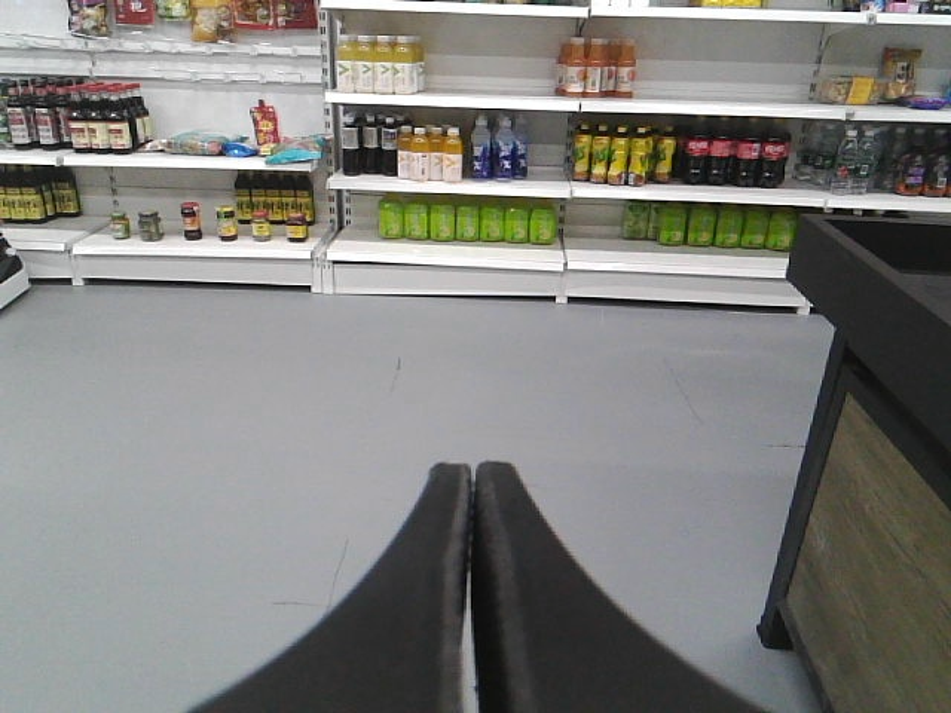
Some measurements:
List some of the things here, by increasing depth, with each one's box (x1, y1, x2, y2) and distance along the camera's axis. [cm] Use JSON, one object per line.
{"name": "black checkout counter", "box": [758, 215, 951, 713], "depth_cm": 98.6}
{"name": "white store shelf", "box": [324, 91, 581, 113], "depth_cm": 262.1}
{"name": "white store shelf", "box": [327, 168, 572, 199], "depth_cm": 276.0}
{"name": "small glass jar", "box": [181, 202, 202, 241], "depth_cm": 281.8}
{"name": "small glass jar", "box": [138, 211, 163, 242], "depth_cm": 283.3}
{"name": "small glass jar", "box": [217, 205, 238, 242], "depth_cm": 283.4}
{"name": "small glass jar", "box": [251, 211, 272, 242], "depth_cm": 286.3}
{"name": "small glass jar", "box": [285, 212, 309, 242], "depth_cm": 286.4}
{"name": "small glass jar", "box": [110, 211, 131, 239], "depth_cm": 286.8}
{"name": "teal snack bag", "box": [429, 204, 456, 242], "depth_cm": 287.7}
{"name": "teal snack bag", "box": [529, 206, 557, 245], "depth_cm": 287.9}
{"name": "teal snack bag", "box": [404, 201, 429, 241], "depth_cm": 288.0}
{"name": "teal snack bag", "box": [740, 208, 770, 250], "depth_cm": 288.3}
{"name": "teal snack bag", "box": [455, 204, 480, 242], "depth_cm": 288.3}
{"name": "teal snack bag", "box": [379, 196, 404, 239], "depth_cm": 288.4}
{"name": "teal snack bag", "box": [480, 205, 504, 242], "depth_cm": 288.4}
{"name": "teal snack bag", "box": [713, 205, 744, 248], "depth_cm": 288.5}
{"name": "teal snack bag", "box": [687, 204, 716, 247], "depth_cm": 289.1}
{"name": "teal snack bag", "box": [504, 205, 529, 244], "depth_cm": 290.1}

